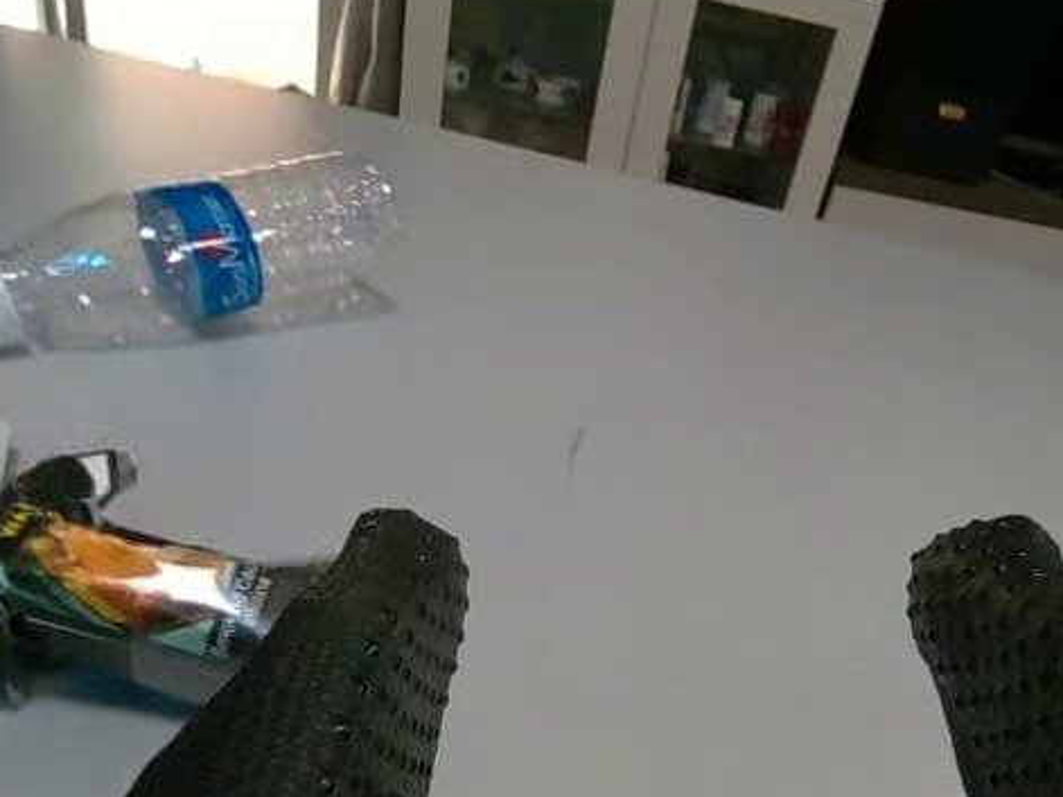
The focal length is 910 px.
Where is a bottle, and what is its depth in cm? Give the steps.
Pixel: (258, 247)
Edge pixels: (156, 188), (186, 339)
Apparent span = sqrt((186 - 156)^2 + (339 - 188)^2) = 154 px
Actual span: about 5.2 cm
Depth = focal length * actual span / apparent span = 910 * 5.2 / 154 = 30.7 cm
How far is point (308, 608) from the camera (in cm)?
7.8
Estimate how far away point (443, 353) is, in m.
0.353
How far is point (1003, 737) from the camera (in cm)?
8.3
